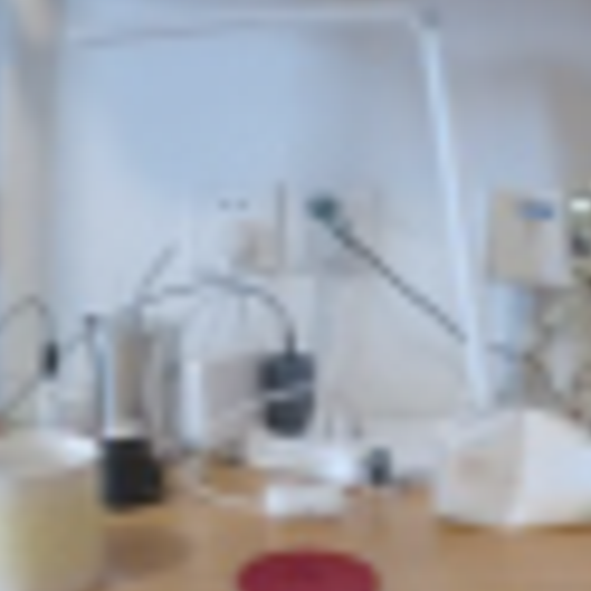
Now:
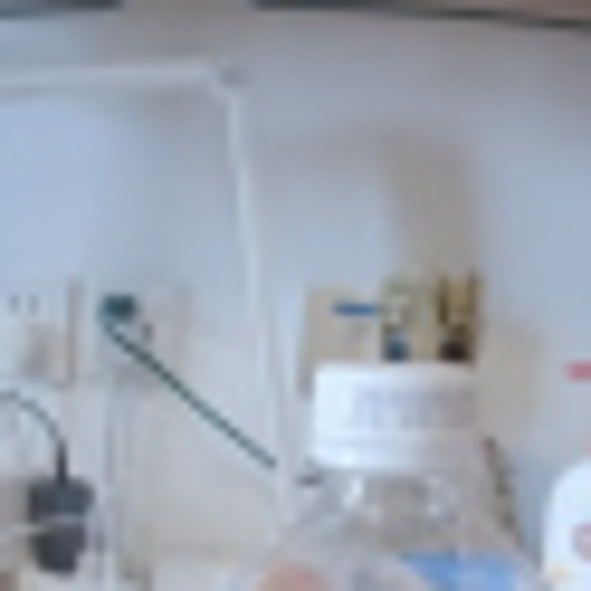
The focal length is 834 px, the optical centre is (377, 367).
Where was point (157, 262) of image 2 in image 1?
[352, 170]
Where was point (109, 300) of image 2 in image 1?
[312, 202]
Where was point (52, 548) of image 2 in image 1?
[283, 413]
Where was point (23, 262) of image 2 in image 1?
[231, 170]
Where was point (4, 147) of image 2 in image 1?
[207, 70]
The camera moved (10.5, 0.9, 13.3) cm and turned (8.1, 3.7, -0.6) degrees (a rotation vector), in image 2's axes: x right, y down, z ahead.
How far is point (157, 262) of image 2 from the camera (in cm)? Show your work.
Same point in image 1: (352, 170)
Lens distortion: too large to triangulate
Estimated depth ~ 64.8 cm
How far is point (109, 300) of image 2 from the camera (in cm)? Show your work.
Same point in image 1: (312, 202)
Lens distortion: too large to triangulate
Estimated depth ~ 63.6 cm
